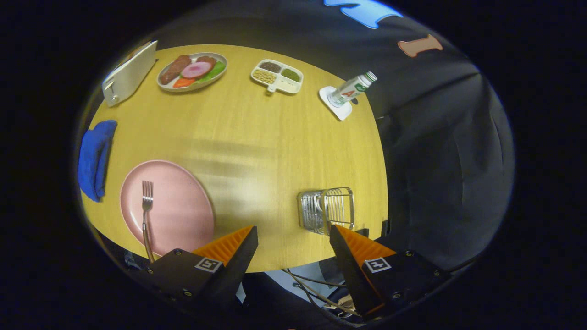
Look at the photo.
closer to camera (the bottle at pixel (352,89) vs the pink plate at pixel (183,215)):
pink plate
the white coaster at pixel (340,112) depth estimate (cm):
50
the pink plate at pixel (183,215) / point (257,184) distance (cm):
17
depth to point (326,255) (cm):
34
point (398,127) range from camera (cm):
75
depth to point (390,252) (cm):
8
